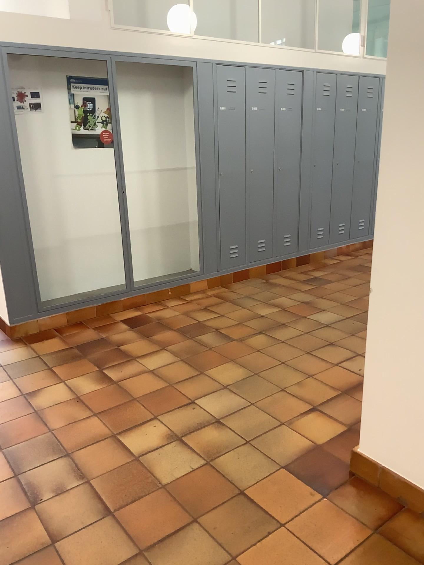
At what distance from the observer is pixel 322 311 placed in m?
4.10

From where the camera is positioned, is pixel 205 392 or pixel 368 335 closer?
pixel 368 335

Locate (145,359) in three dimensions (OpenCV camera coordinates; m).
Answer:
(-0.46, 0.59, 3.31)

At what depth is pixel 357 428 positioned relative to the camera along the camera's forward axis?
243 centimetres

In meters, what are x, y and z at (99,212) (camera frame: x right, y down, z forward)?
(-1.05, -0.61, 4.41)

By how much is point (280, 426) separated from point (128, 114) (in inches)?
123

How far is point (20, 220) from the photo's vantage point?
3627mm

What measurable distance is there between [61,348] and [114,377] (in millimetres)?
662

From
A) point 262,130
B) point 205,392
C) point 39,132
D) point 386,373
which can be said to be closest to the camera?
point 386,373

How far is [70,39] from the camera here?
352cm

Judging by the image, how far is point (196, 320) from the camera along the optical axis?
399 cm

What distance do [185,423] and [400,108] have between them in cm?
185

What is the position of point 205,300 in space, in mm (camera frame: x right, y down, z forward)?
(-54, 227, 4461)

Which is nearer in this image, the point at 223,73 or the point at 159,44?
the point at 159,44

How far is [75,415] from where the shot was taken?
105 inches

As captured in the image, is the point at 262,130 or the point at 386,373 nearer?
the point at 386,373

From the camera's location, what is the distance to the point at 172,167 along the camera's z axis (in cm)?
482

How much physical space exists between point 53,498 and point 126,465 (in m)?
0.35

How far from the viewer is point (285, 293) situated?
458cm

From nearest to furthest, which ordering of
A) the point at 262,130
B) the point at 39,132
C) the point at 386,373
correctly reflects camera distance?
the point at 386,373 → the point at 39,132 → the point at 262,130

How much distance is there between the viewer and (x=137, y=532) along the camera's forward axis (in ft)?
6.08

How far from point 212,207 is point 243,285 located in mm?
858

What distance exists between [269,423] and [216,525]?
753mm
